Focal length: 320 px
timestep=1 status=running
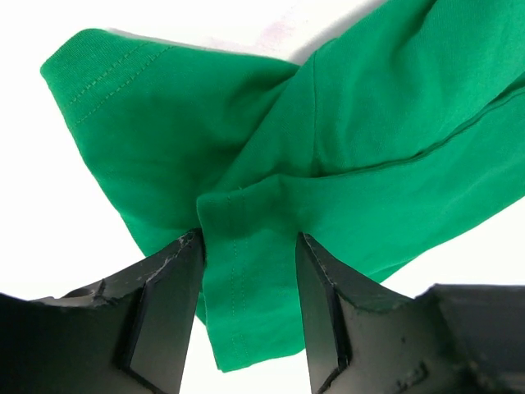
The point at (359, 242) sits 175 millimeters from the camera.
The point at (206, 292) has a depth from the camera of 166 millimeters.
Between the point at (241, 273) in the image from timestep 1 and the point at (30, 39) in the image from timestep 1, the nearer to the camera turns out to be the point at (30, 39) in the image from timestep 1.
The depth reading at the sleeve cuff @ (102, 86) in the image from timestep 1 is 117 millimeters.
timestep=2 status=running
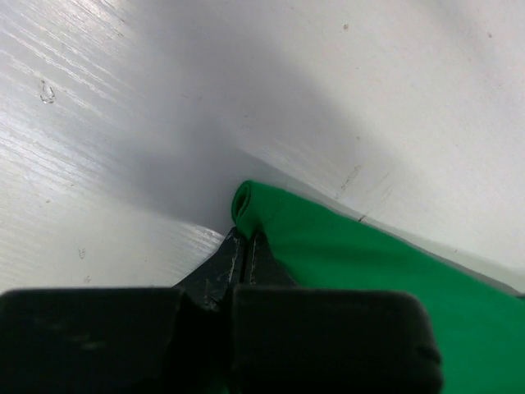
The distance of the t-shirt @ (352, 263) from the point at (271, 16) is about 123 millimeters.
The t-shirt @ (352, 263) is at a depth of 171 millimeters.
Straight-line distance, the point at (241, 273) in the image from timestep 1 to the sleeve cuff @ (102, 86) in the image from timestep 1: 103 millimeters.
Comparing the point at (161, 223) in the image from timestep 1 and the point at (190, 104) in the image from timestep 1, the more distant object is the point at (161, 223) in the image from timestep 1.
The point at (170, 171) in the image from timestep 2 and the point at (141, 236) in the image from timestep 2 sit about 33 millimeters from each other.
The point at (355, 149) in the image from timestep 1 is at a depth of 132 millimeters.
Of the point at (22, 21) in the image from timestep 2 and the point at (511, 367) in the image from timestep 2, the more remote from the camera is the point at (511, 367) in the image from timestep 2.
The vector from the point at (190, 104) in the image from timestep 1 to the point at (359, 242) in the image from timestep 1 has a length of 112 millimeters.
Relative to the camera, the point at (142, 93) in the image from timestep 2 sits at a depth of 110 millimeters.
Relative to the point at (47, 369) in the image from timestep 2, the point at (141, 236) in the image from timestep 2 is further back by 109 millimeters.
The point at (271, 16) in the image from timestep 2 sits 107 millimeters from the camera.
